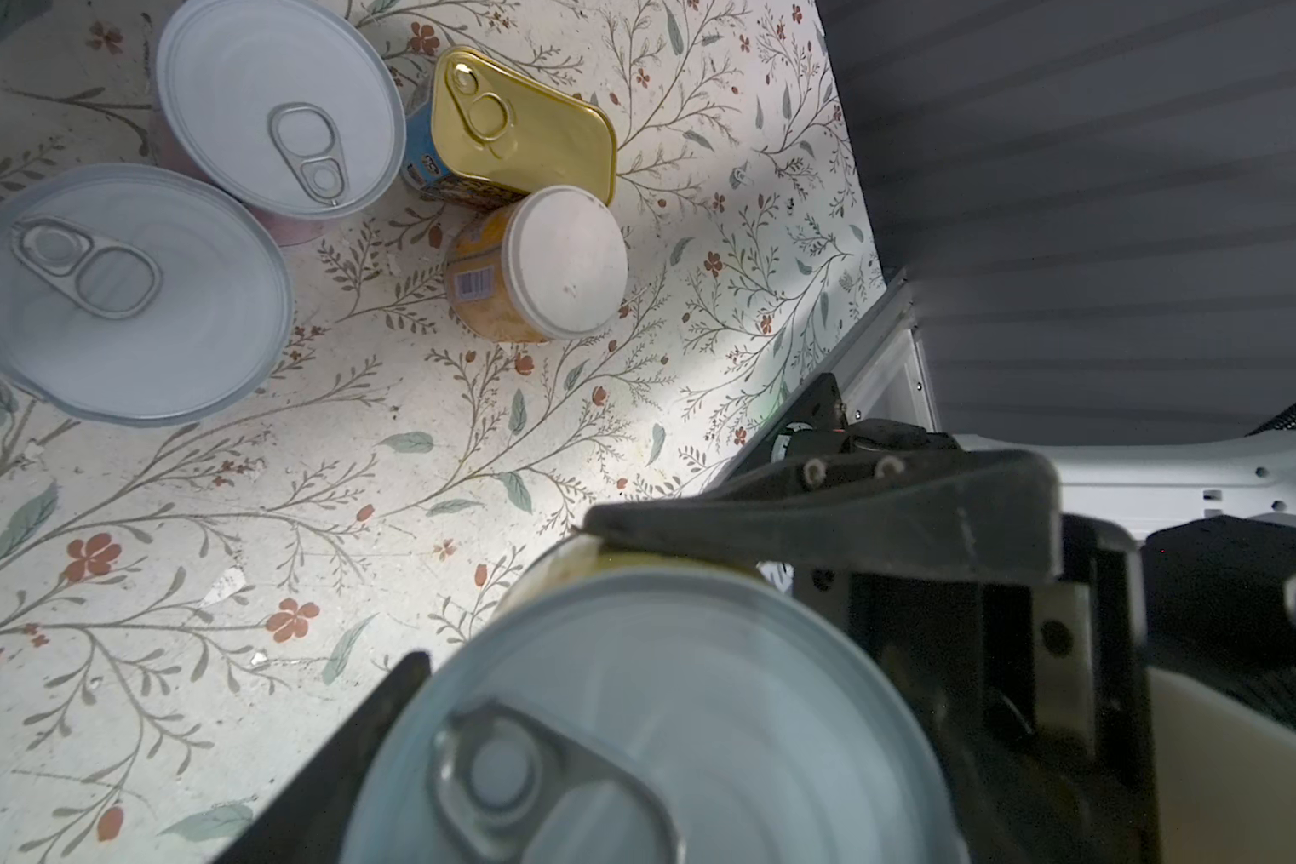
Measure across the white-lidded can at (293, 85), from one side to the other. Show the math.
True size ≈ 7.4 cm
Opposite edges: (211, 181), (348, 23)
Size in pixels = √((348 - 211)² + (181 - 23)²) = 209 px
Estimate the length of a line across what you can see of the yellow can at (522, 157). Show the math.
True size ≈ 10.2 cm
Opposite edges: (419, 107), (610, 200)
Size in pixels = √((610 - 419)² + (200 - 107)²) = 212 px
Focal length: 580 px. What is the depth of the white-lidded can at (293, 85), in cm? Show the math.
Depth = focal length × true size / size in pixels = 580 × 7.4 / 209 = 20.5 cm
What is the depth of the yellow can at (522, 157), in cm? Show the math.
Depth = focal length × true size / size in pixels = 580 × 10.2 / 212 = 27.9 cm
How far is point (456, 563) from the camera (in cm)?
30.0
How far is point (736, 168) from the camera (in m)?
0.462
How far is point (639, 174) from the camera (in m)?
0.391
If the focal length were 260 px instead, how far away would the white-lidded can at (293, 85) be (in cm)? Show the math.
Depth = focal length × true size / size in pixels = 260 × 7.4 / 209 = 9.2 cm
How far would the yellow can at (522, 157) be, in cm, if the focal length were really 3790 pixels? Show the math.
Depth = focal length × true size / size in pixels = 3790 × 10.2 / 212 = 182.3 cm
